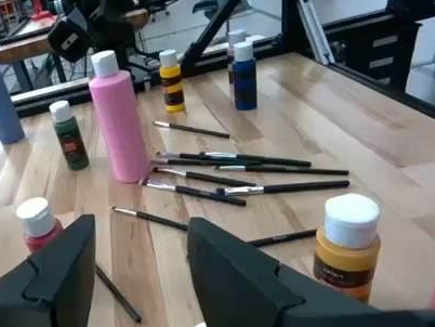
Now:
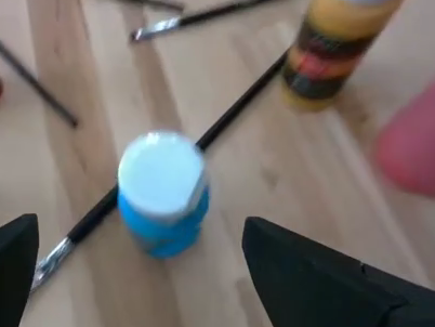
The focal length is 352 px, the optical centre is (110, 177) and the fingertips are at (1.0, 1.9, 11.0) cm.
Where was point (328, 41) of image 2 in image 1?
[335, 272]
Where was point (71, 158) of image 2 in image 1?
out of view
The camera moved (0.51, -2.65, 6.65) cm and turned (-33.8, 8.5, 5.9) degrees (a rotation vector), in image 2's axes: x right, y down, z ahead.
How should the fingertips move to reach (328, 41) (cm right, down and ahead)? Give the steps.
Same point in image 1: (335, 272)
Lens distortion: small
Corrected for the turn = (335, 272) rotated by (33.8, -8.5, -5.9) degrees = (270, 38)
Disparity in x = 270 - 328 = -58 px
Pixels from centre = 270 - 110 = 160 px
Depth = (focal length × move right - pixels from centre × move ahead) / disparity = (352 × 0.51 - 160 × 6.65) / (-58) = (179.52 - 1064) / (-58) = -884.48 / (-58) = 15.2 cm
Right of the camera ≈ 9.6 cm
Down from the camera ≈ -5.9 cm
From the fingertips = (right, down, depth) - fingertips = (9.6, -5.9, 15.2) - (1.0, 1.9, 11.0) = (8.6, -7.8, 4.2) cm
Would the fingertips close on that exact spot? no
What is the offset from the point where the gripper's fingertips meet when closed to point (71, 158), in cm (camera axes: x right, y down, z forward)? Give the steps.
Same point in image 1: out of view, so can't triangulate
Estimated depth ≈ 22.7 cm
Right of the camera = (x - centre x) × depth / focal length = (71 - 110) × 22.7 / 352 = -2.5 cm
Down from the camera = (y - centre y) × depth / focal length = (158 - 177) × 22.7 / 352 = -1.2 cm
From the fingertips = (right, down, depth) - fingertips = (-2.5, -1.2, 22.7) - (1.0, 1.9, 11.0) = (-3.5, -3.1, 11.7) cm
Would the fingertips close on that exact spot? no
